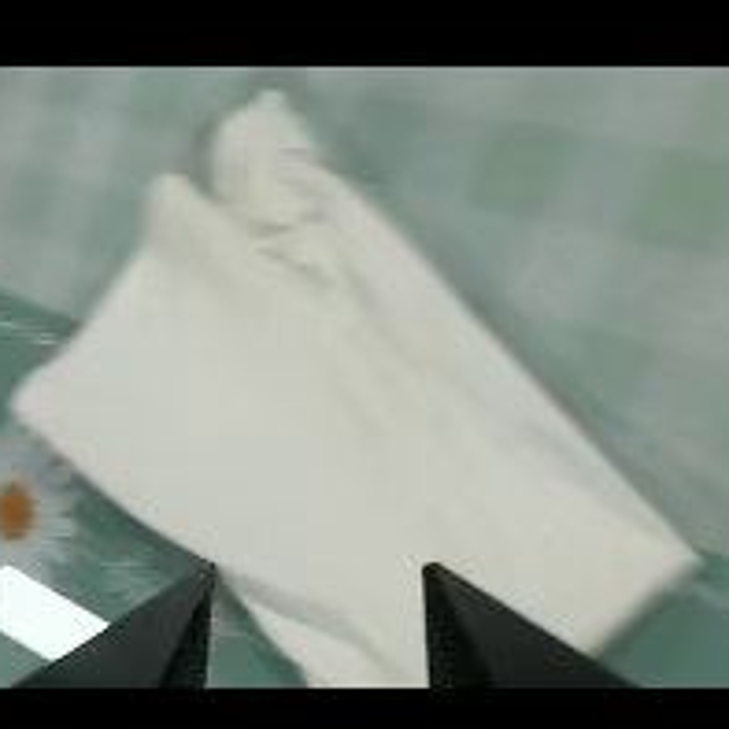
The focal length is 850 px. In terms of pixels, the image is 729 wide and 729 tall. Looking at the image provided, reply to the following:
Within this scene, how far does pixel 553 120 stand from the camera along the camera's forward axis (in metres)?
0.39

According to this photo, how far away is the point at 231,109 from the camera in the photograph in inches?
18.81

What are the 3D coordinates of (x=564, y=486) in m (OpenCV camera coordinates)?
(0.091, 0.056, 0.392)

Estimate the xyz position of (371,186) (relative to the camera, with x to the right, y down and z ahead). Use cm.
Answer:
(0.3, -8.9, 43.3)

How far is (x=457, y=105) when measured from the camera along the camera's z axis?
409 millimetres

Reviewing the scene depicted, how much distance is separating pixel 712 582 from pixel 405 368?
0.17m

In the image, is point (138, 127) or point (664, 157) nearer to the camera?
point (664, 157)

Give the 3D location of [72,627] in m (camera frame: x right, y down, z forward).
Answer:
(-0.196, 0.177, 0.550)

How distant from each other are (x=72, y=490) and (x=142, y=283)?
150 millimetres

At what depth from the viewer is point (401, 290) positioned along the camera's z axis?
42.8 cm

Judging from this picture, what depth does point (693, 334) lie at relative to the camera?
36.2 cm

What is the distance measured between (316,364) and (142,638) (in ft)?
1.04

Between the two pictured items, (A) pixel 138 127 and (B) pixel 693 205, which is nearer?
(B) pixel 693 205

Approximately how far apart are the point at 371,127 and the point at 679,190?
151 mm

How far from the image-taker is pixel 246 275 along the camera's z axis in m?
0.48

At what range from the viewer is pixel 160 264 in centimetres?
50.7

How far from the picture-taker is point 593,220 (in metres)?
0.38

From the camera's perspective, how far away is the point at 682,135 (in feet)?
1.18

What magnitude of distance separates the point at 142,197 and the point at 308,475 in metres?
0.20

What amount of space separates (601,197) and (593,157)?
0.058ft
